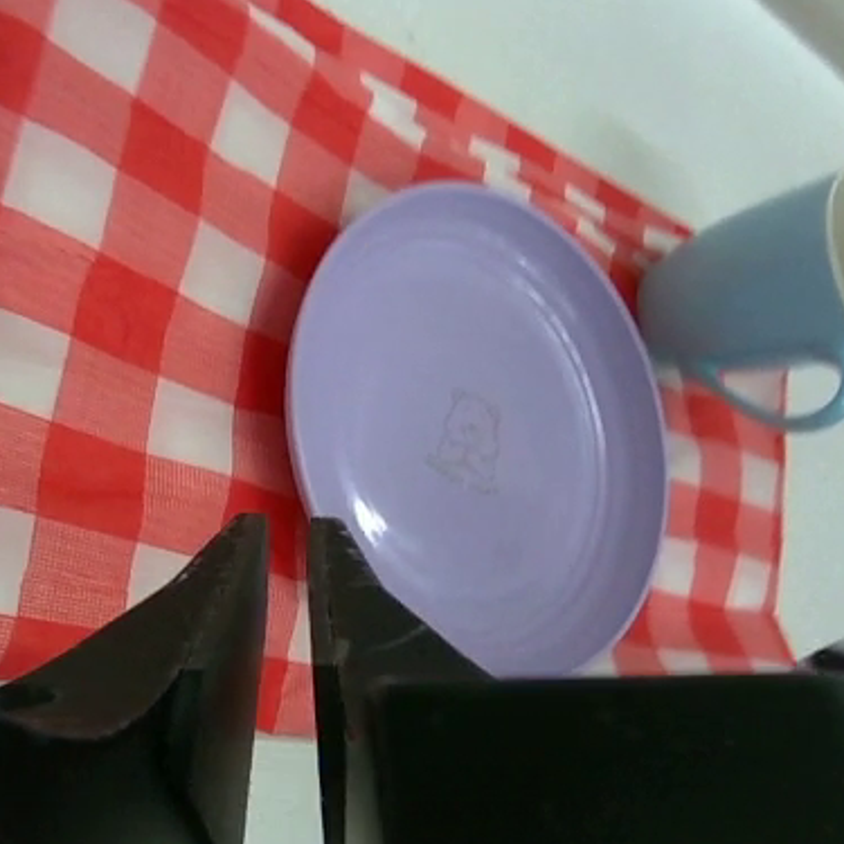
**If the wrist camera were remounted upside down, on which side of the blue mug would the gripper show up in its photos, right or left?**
Right

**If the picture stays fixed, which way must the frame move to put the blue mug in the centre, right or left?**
Right

